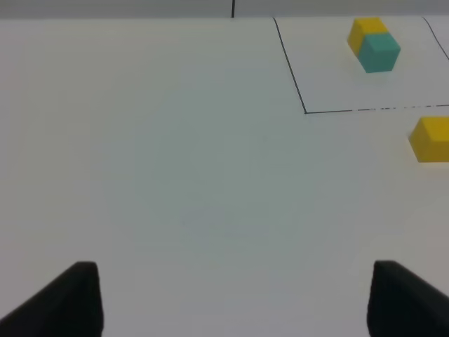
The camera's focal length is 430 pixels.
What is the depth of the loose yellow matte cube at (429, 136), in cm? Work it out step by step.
Actual span: about 5.4 cm
Edges: (429, 116), (429, 162)
Apparent span = 162 - 116 = 46 px
Distance = focal length * actual span / apparent span = 430 * 5.4 / 46 = 50.5 cm
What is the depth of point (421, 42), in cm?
67.4
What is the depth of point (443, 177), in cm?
50.0
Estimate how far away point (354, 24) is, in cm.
64.2
